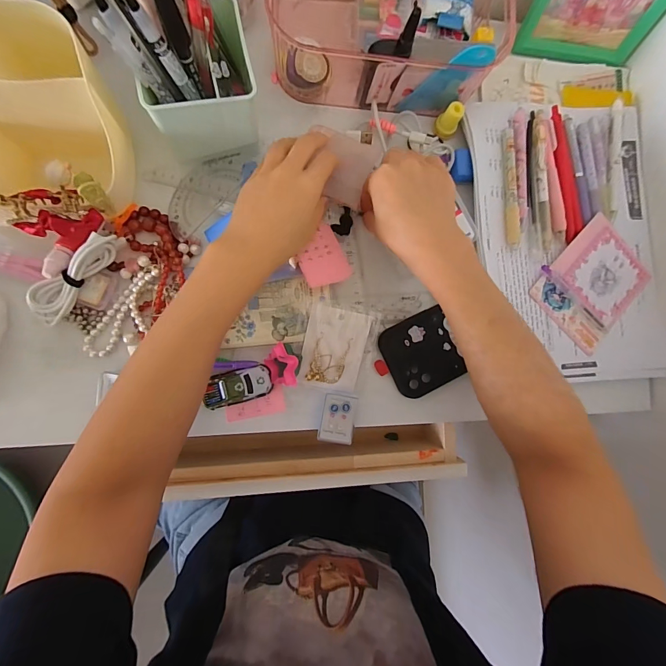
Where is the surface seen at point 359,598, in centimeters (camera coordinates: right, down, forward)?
(1.8, 18.5, 24.5)

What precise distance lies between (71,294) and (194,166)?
0.523ft

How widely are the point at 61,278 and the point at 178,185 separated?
0.132m

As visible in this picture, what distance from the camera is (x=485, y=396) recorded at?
279 millimetres

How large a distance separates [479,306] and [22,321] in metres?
0.389

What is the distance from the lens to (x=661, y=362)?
1.251ft

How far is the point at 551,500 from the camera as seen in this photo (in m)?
0.248

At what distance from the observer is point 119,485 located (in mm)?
227

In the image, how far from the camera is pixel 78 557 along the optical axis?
202 mm

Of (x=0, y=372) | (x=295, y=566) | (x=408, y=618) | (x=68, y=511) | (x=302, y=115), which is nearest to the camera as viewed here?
(x=68, y=511)

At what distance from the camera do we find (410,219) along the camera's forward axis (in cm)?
26.9

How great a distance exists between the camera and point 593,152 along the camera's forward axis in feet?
1.249

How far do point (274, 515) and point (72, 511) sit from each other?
241 mm

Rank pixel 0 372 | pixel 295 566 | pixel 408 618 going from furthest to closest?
1. pixel 0 372
2. pixel 295 566
3. pixel 408 618

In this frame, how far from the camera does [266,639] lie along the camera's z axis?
223mm

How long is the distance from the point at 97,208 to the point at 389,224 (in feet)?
0.788

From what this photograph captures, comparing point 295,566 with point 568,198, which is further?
point 568,198

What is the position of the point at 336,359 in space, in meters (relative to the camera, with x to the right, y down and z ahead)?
(0.004, 0.026, 0.340)

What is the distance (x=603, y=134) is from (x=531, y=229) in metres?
0.149

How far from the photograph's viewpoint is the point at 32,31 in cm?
26.3

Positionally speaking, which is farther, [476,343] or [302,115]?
[302,115]

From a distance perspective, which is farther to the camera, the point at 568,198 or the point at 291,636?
the point at 568,198

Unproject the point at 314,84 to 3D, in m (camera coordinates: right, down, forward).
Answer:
(-0.018, -0.239, 0.337)
